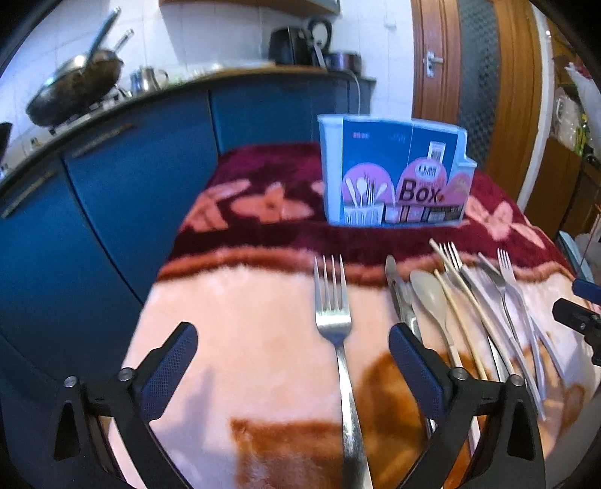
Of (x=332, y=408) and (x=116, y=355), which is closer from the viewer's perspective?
(x=332, y=408)

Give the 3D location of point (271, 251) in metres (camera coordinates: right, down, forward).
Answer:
(-0.022, -0.005, 0.215)

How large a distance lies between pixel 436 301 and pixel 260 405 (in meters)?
0.151

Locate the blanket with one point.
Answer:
(232, 339)

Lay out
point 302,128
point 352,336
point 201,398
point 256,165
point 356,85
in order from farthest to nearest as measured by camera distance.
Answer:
point 356,85 → point 302,128 → point 256,165 → point 352,336 → point 201,398

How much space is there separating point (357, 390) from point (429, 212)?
204 mm

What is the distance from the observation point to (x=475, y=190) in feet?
1.023

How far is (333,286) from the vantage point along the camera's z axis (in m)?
0.185

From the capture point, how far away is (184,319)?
167 mm

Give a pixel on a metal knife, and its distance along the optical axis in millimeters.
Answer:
(400, 297), 167 millimeters

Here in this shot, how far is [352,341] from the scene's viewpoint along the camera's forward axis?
0.491ft

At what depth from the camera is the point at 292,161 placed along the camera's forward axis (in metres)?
0.393

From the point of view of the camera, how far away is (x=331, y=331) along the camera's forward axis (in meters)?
0.156

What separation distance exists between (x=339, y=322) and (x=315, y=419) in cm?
7.1

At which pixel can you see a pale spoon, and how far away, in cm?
[430, 297], 16.3 cm

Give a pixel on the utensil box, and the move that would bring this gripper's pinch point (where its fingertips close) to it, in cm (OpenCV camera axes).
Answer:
(394, 177), offset (9.7, -11.2, 7.1)

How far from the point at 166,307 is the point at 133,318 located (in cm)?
47.4

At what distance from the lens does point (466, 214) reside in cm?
28.4

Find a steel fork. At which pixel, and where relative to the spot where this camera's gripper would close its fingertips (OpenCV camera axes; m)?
[336, 339], offset (0.029, 0.021, 0.020)

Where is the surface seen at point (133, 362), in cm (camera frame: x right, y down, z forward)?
(-12.8, 8.3, 13.7)

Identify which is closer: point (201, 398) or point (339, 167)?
point (201, 398)

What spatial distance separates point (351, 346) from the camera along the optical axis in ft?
0.482

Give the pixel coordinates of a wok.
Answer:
(74, 90)
